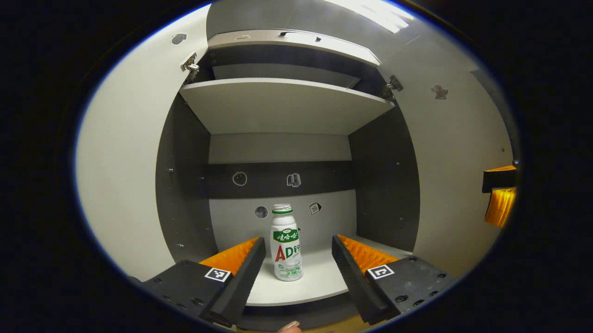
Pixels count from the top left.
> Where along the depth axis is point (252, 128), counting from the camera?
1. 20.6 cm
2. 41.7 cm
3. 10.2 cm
2.
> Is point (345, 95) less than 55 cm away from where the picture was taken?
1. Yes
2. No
1.
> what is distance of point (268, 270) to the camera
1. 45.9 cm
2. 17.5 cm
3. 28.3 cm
3.
